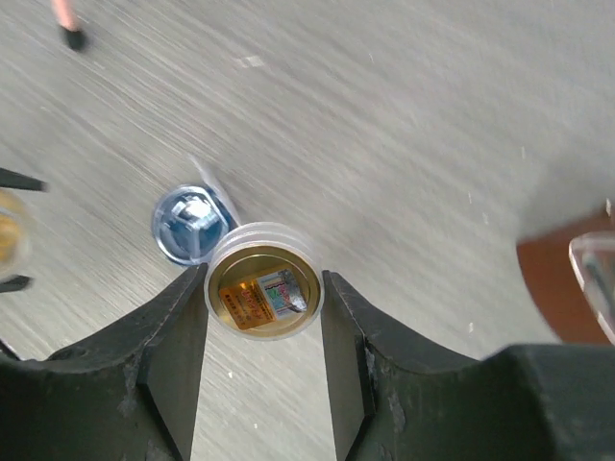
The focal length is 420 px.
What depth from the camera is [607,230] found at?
0.284 m

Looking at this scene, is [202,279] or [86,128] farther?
[86,128]

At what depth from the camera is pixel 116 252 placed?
0.389 meters

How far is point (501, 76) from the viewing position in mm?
367

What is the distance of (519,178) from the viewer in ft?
1.180

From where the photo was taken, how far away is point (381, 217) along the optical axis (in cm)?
36.8

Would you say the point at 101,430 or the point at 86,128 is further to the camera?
the point at 86,128

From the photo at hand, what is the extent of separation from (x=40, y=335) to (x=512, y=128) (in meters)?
0.478

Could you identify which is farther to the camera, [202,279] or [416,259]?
[416,259]

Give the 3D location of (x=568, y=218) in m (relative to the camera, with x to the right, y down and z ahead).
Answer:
(0.210, -0.010, 0.354)

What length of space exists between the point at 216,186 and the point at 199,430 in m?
0.224

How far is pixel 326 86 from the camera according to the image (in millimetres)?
381

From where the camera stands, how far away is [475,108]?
36.7 centimetres

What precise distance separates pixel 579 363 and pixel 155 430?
7.7 centimetres

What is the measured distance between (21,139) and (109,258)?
0.536ft

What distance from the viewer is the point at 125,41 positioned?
40.5 centimetres

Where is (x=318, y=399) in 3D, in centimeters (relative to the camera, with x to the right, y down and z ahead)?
(0.9, 14.6, 36.2)

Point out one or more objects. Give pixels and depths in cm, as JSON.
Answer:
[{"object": "dish", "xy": [191, 224], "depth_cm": 37.6}, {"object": "brown metronome", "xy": [563, 279], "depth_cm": 30.5}, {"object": "round bottle cap", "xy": [263, 280], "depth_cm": 13.4}]
